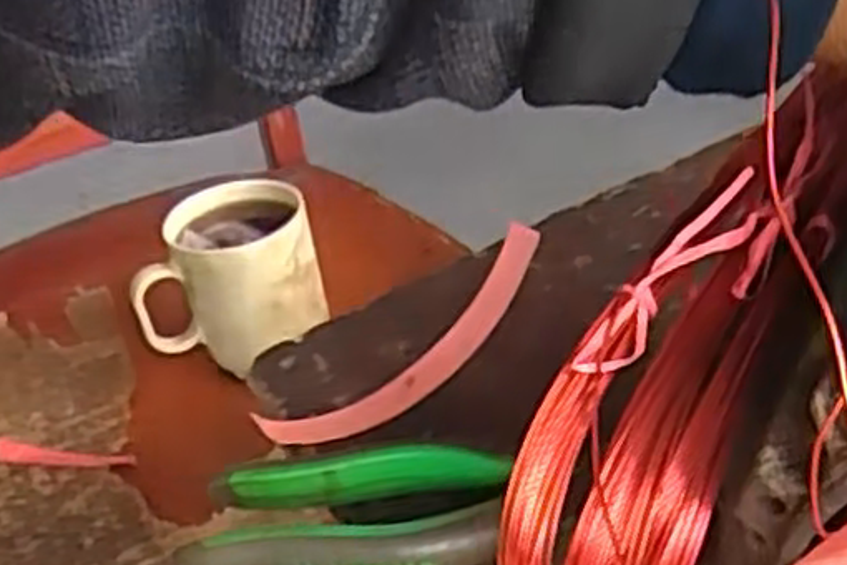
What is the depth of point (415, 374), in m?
0.43
